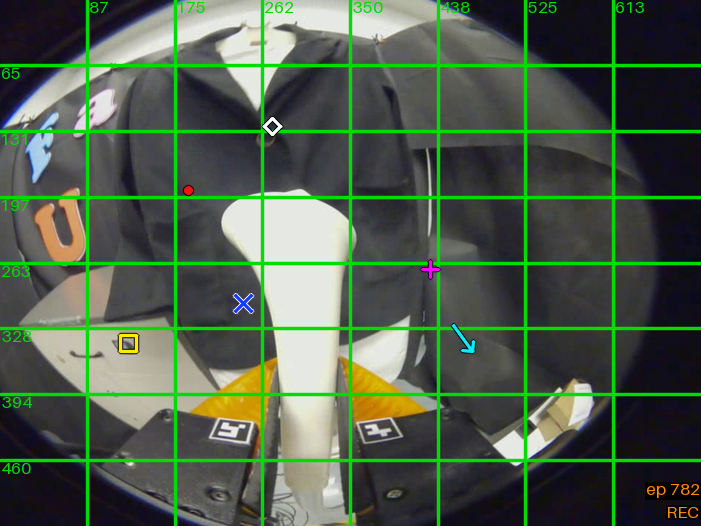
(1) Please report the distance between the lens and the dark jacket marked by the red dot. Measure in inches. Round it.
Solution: roughly 8 inches
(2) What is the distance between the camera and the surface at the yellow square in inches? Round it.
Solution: roughly 9 inches
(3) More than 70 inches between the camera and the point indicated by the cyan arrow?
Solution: nope
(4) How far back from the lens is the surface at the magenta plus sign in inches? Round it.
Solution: roughly 41 inches
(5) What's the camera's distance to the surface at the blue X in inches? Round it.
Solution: roughly 10 inches
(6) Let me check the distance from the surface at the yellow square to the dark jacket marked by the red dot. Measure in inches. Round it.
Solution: roughly 12 inches
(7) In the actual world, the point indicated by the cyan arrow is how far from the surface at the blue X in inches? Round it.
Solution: roughly 41 inches
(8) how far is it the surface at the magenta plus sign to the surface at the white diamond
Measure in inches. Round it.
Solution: roughly 38 inches
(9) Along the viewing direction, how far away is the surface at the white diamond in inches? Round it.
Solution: roughly 9 inches
